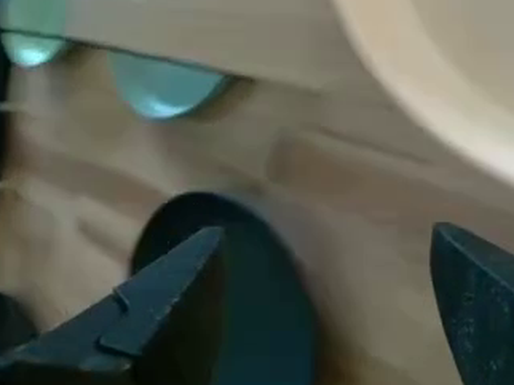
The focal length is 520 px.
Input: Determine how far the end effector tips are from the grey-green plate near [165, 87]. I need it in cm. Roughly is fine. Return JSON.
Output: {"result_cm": 38}
